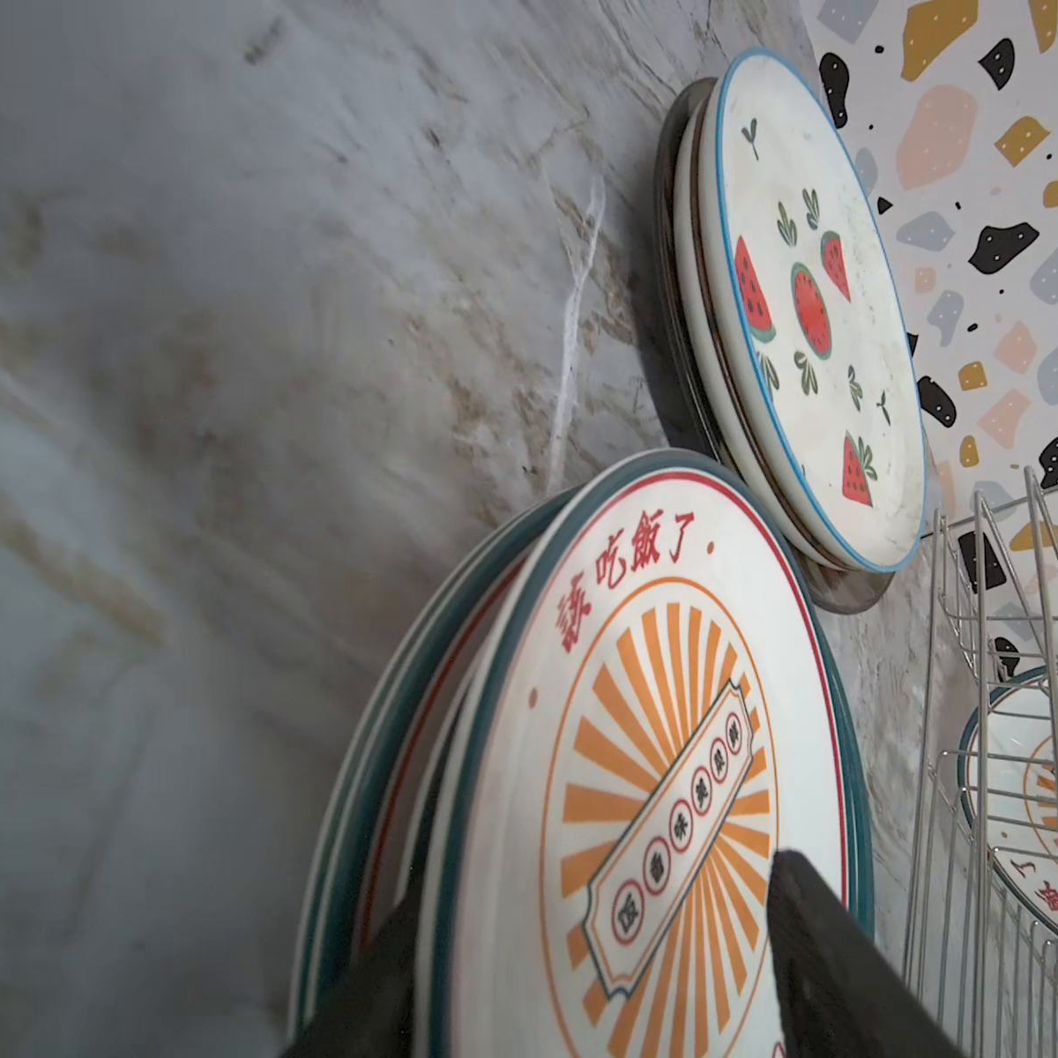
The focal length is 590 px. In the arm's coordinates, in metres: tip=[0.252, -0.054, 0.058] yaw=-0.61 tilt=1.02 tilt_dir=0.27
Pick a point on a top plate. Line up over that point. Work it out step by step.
Top plate: at (810, 328)
Going straight down, the gripper lands at: (547, 884)
Error right in the image ≈ 0.153 m
Error up in the image ≈ 0.183 m
Image right, in the arm's axes = (cos(yaw), sin(yaw)) = (cos(-0.61), sin(-0.61)) = (0.820, -0.573)
Image up, in the arm's axes = (-sin(yaw), cos(yaw)) = (0.573, 0.820)
Move = error right × image right + error up × image up = 0.153 × (0.820, -0.573) + 0.183 × (0.573, 0.820) = (0.230, 0.062) m
Target = tip + move = (0.252, -0.054) + (0.230, 0.062) = (0.482, 0.008) m
Length of the move = √(0.230² + 0.062²) = 0.238 m
Lined up already (within 0.02 m)? 0.238 ≥ 0.02, so no
